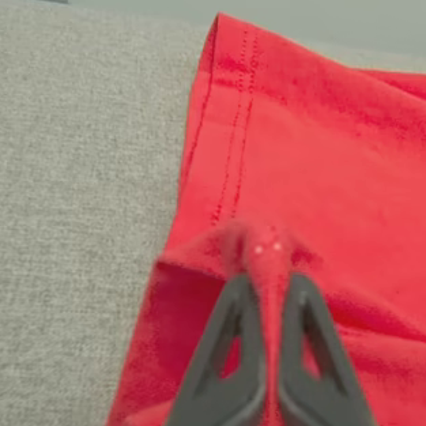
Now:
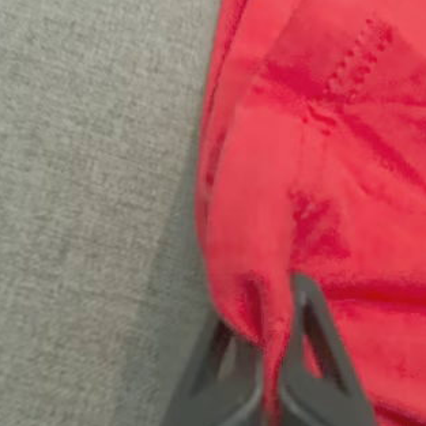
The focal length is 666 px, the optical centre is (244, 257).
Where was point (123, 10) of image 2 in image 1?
out of view
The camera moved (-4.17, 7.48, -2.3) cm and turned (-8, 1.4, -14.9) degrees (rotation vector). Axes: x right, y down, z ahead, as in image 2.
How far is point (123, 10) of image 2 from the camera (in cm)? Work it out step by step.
In image 1: out of view, so can't triangulate
Depth by eye: about 15.2 cm
